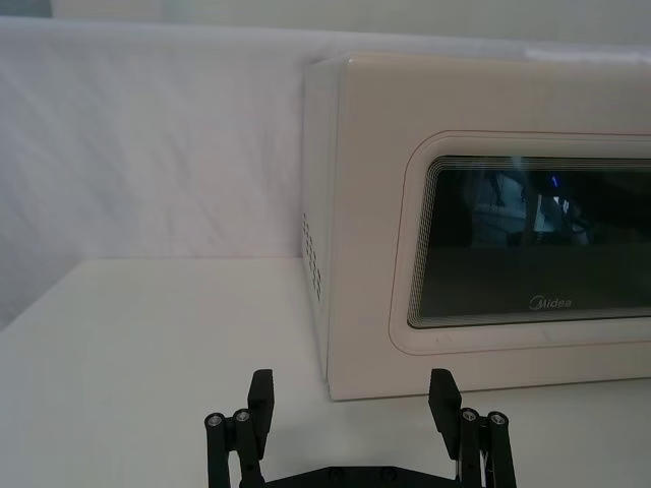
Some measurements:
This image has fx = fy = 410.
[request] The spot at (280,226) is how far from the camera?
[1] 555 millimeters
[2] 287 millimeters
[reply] 1
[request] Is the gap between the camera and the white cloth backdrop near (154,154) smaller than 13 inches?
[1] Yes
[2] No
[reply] 2
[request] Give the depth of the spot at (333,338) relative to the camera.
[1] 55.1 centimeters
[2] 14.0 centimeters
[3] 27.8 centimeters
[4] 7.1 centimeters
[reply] 3
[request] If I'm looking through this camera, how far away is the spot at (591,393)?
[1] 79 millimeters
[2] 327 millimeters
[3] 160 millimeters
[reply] 2
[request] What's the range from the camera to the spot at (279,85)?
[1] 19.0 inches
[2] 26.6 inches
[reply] 1
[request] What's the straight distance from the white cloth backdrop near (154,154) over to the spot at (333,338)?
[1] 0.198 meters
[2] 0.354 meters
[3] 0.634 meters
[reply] 2
